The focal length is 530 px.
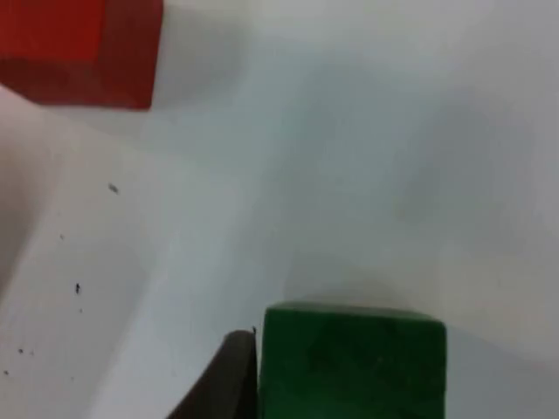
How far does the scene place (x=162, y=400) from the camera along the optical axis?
19.8 cm

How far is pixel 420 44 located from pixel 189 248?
0.120 metres

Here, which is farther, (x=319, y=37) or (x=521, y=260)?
(x=319, y=37)

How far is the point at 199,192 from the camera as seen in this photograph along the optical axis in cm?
20.9

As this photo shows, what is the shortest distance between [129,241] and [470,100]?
0.142m

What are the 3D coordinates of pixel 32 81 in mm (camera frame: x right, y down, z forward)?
(-84, -49, 184)

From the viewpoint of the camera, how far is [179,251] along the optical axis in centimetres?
20.6

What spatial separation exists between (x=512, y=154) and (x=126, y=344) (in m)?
0.162

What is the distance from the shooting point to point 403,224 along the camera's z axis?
20.0cm

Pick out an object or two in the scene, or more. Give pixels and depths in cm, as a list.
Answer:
- red cube [79,48]: 16.8 cm

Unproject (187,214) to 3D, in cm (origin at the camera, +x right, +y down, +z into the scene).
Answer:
(-3.6, -0.4, 20.8)

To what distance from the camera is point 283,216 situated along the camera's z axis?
0.204m

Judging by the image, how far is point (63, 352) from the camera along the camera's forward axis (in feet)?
0.669

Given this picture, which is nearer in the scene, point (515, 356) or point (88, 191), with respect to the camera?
point (515, 356)

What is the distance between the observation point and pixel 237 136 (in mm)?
211

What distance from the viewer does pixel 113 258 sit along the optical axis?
20.8cm

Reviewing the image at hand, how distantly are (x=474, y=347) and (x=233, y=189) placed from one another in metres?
0.106
